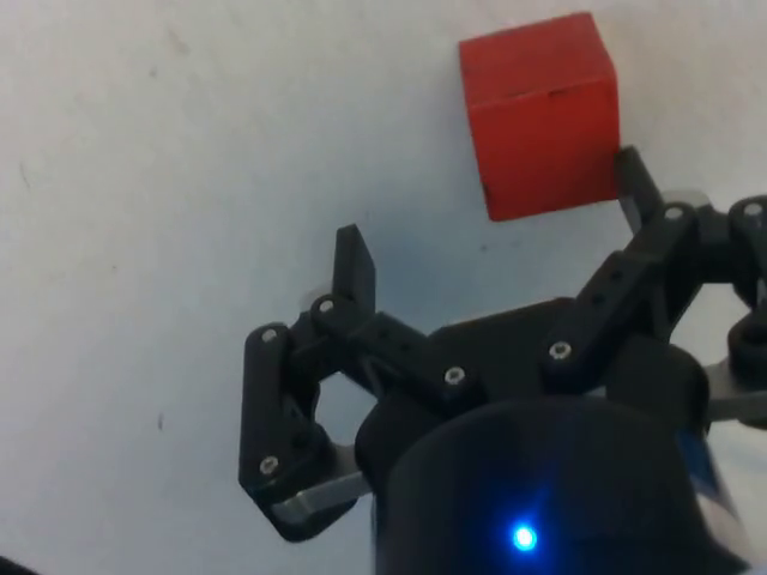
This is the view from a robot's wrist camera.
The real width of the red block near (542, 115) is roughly 5 cm.
